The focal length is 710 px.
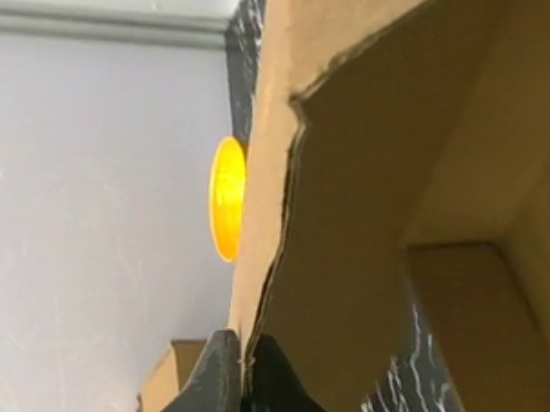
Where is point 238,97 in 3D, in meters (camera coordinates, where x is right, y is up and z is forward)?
(-0.045, 0.131, 0.878)

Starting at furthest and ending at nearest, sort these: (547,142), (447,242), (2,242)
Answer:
(2,242), (447,242), (547,142)

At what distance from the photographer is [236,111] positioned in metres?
0.887

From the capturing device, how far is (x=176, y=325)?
832 mm

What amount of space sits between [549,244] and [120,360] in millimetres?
560

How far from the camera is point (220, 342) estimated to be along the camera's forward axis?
0.447 feet

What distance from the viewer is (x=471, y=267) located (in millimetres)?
388

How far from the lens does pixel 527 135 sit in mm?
341

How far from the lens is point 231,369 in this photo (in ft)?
0.391

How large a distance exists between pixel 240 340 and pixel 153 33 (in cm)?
83.1

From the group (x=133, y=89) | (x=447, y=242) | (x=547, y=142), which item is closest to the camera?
(x=547, y=142)

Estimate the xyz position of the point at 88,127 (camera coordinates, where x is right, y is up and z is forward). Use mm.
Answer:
(-227, 93, 863)

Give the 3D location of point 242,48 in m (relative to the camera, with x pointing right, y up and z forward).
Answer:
(-0.039, 0.186, 0.859)

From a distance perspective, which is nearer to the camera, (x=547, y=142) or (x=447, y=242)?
(x=547, y=142)

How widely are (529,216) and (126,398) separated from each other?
552 millimetres

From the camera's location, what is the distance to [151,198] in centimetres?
86.5

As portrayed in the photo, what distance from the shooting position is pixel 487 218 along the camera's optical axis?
1.257 ft

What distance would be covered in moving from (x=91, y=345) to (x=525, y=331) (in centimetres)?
55.1

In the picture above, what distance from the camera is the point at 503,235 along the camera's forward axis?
39.6 centimetres

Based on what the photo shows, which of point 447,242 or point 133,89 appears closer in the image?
point 447,242

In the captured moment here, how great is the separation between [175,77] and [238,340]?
2.670ft
